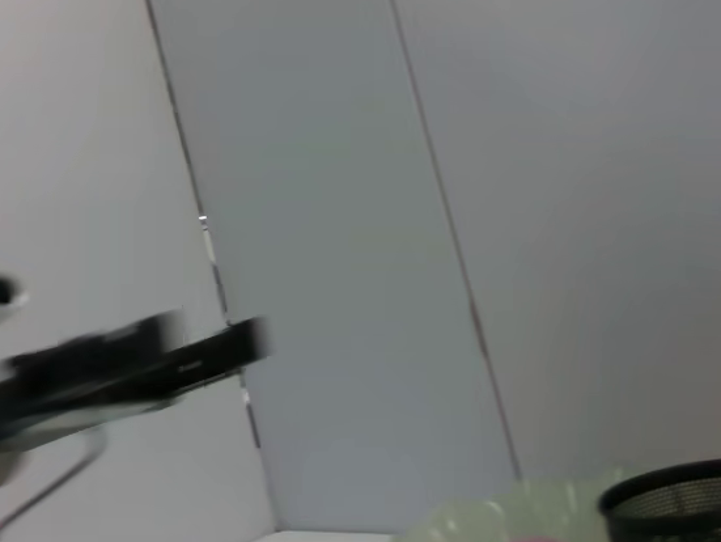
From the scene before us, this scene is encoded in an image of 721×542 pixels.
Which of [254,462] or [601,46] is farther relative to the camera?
[254,462]

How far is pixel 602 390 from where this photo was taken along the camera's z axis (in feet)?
1.985

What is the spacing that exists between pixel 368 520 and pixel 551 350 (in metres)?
0.321

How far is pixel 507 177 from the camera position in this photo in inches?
25.12

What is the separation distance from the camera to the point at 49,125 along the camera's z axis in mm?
902

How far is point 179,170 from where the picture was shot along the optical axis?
990mm

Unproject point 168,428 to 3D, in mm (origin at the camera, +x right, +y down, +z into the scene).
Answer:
(-221, 181, 916)

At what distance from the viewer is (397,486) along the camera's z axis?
79.7cm

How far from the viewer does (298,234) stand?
85.4 cm

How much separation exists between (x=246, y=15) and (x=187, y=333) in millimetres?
374

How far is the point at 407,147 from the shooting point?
71.5 centimetres

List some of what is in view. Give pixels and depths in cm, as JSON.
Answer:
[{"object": "plate", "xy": [482, 538], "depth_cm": 60.9}, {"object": "pen holder", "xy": [691, 517], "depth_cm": 32.4}]

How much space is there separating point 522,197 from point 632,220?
3.72 inches

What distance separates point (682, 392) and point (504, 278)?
0.537 ft

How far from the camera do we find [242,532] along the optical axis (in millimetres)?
946

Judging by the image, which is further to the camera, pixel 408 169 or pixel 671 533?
pixel 408 169

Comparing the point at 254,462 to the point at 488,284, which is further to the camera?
the point at 254,462

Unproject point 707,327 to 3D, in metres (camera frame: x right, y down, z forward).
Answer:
(0.233, 0.038, 0.538)
